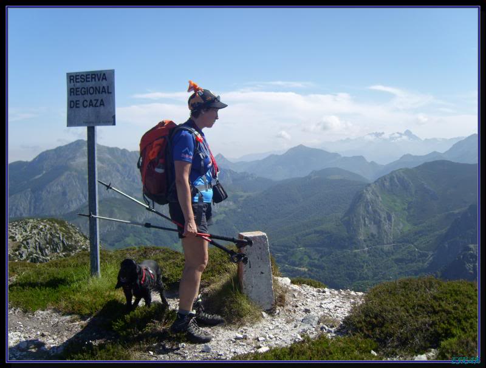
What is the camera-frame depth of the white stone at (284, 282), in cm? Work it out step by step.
Opposite edges: (277, 281), (291, 281)
Real span across the line of sight ≈ 29.5 cm
Span in the image = 291 - 277 = 14 px
Focal length ≈ 360 px
Depth = focal length × real span / span in the image = 360 × 29.5 / 14 = 758.6 cm
